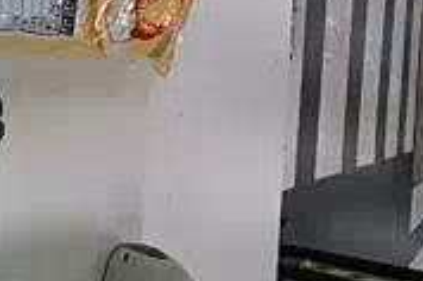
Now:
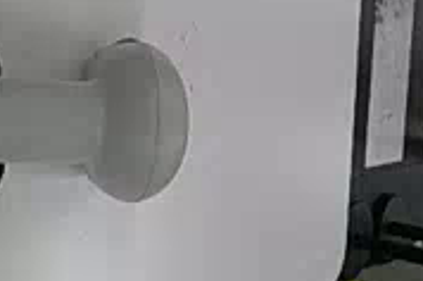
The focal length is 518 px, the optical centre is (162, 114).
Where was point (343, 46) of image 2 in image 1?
[274, 161]
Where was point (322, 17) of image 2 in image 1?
[260, 144]
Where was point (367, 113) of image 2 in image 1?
hidden
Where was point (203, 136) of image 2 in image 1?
hidden
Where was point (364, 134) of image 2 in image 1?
hidden
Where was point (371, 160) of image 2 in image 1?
hidden
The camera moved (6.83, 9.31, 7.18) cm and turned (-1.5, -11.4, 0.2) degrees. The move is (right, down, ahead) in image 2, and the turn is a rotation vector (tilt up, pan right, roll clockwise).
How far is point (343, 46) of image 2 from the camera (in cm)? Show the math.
In image 1: (274, 161)
Lens distortion: small
Without the rotation = (274, 161) rotated by (1.5, 11.4, -0.2) degrees = (388, 149)
Parallax in y = 149 − 46 = 103 px
Pixels from centre = 149 − 114 = 35 px
Depth = (focal length × move down − pixels from centre × move ahead) / parallax = (518 × 9.31 − 35 × 7.18) / 103 = (4822.58 − 251.3) / 103 = 4571.28 / 103 = 44.4 cm
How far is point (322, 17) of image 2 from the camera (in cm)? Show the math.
In image 1: (260, 144)
Lens distortion: small
Without the rotation = (260, 144) rotated by (1.5, 11.4, -0.2) degrees = (372, 131)
Parallax in y = 131 − 17 = 114 px
Pixels from centre = 131 − 114 = 17 px
Depth = (focal length × move down − pixels from centre × move ahead) / parallax = (518 × 9.31 − 17 × 7.18) / 114 = (4822.58 − 122.06) / 114 = 4700.52 / 114 = 41.2 cm
